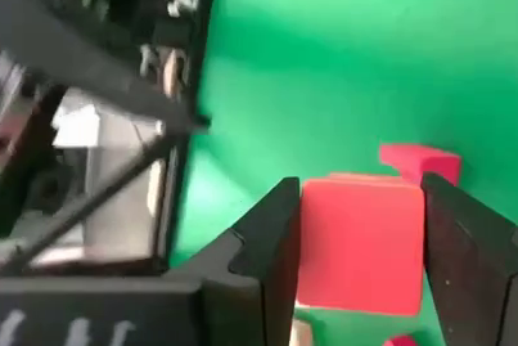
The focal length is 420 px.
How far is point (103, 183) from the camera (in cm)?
54.3
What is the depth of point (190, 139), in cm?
57.8
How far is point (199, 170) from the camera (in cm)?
54.1
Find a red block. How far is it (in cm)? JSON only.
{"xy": [363, 214], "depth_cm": 9.5}
